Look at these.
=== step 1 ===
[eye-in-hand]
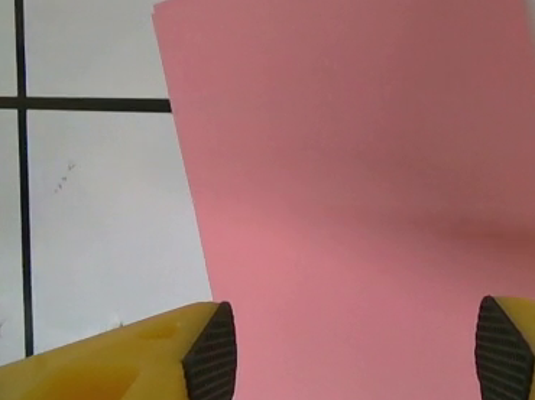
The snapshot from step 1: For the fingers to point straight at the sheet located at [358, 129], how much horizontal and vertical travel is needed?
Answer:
0.1 centimetres right and 0.9 centimetres up, roughly.
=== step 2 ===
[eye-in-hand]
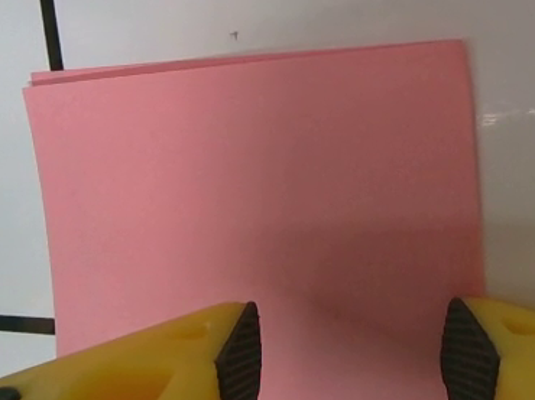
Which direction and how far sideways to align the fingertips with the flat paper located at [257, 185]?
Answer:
Something like 1.8 centimetres left.
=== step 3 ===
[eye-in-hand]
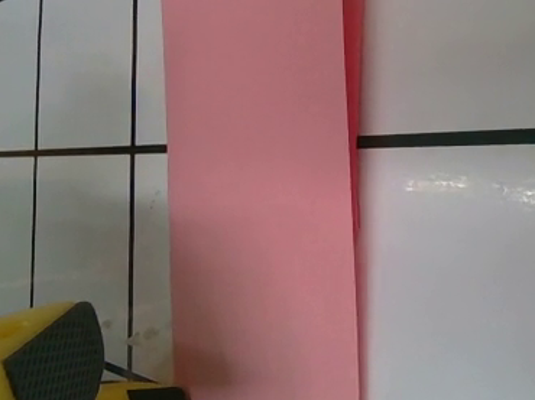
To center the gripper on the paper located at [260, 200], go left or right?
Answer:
left
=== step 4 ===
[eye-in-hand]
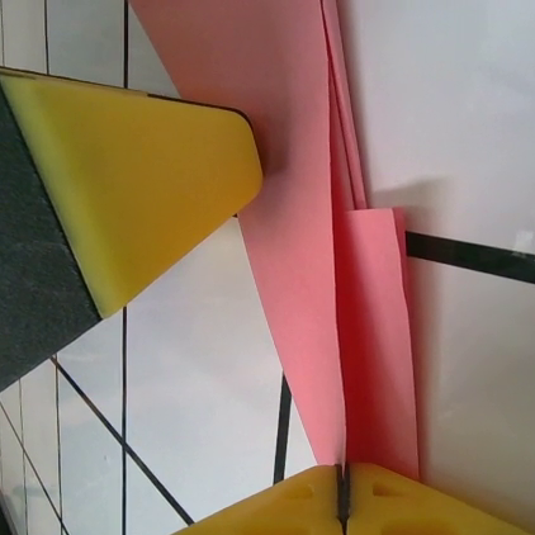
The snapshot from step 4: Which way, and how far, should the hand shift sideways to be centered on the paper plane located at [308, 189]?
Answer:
For the paper plane located at [308, 189]: 0.7 centimetres left.
